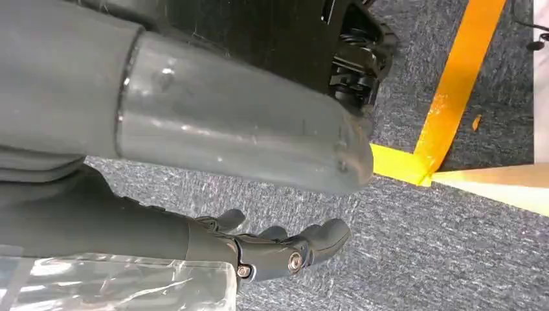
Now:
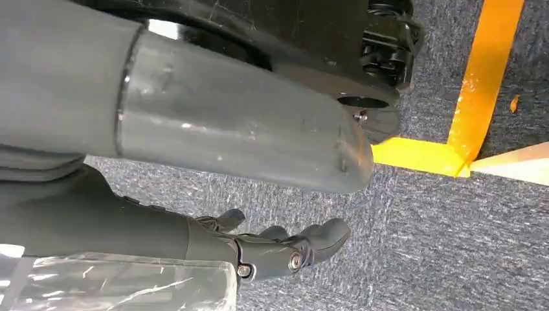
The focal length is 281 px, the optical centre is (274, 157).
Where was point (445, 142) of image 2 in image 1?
[412, 152]
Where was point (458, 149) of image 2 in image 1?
[423, 160]
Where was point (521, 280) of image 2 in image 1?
[463, 282]
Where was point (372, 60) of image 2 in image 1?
[342, 80]
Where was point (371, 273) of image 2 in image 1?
[333, 268]
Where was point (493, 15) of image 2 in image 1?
[467, 37]
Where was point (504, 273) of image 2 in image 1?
[450, 276]
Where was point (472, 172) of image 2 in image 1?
[432, 182]
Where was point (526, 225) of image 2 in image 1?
[473, 234]
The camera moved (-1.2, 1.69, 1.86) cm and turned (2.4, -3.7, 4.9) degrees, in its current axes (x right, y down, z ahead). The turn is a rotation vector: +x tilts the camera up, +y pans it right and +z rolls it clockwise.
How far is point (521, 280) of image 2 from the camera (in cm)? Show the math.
In image 1: (463, 282)
Lens distortion: small
With the camera's turn undone = (463, 282) rotated by (-2.4, 3.7, -4.9) degrees = (506, 284)
Shift in x = 506 - 521 = -15 px
Pixels from centre = 506 - 274 = 232 px
Depth = (focal length * move right - pixels from centre * move ahead) / shift = (281 * (-1.2) - 232 * 1.86) / (-15) = (-337.2 - 431.52) / (-15) = -768.72 / (-15) = 51.2 cm
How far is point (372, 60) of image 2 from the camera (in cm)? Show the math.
In image 1: (342, 80)
Lens distortion: small
With the camera's turn undone = (342, 80) rotated by (-2.4, 3.7, -4.9) degrees = (354, 85)
Shift in y = 85 - 60 = 25 px
Pixels from centre = 85 - 157 = -72 px
Depth = (focal length * move down - pixels from centre * move ahead) / shift = (281 * 1.69 - (-72) * 1.86) / 25 = (474.89 - (-133.92)) / 25 = 608.81 / 25 = 24.4 cm
